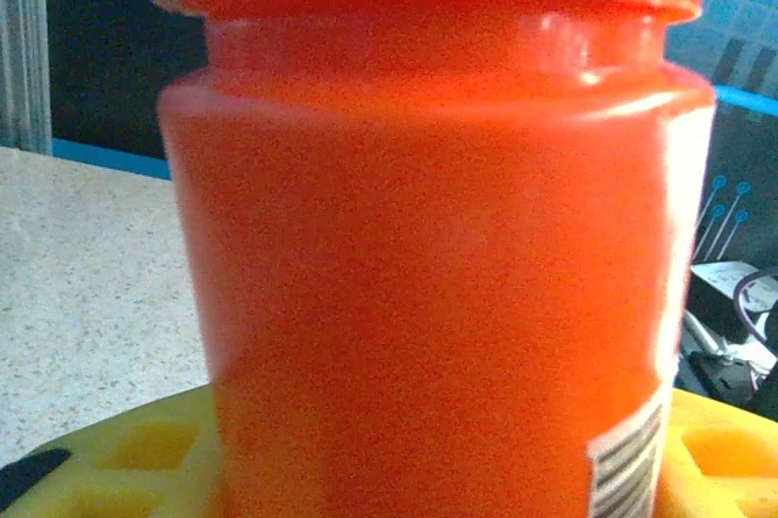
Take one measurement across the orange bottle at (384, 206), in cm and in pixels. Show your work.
True span ≈ 5.4 cm
Edge pixels: (180, 206), (695, 206)
Span in the image = 695 - 180 = 515 px
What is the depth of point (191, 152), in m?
0.051
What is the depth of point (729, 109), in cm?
65.0
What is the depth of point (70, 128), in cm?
62.5
